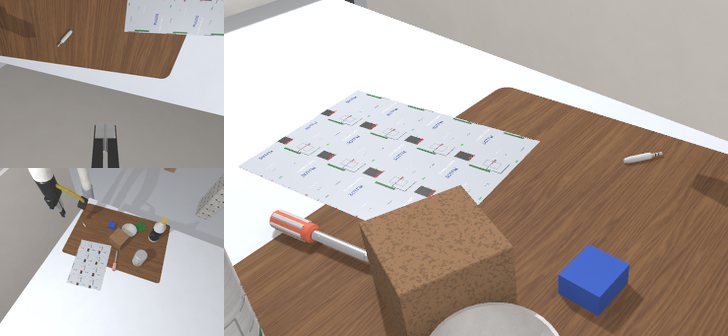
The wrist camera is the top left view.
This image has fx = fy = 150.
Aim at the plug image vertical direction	Up
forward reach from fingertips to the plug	7.4 in
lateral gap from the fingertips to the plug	Left by 3.1 in
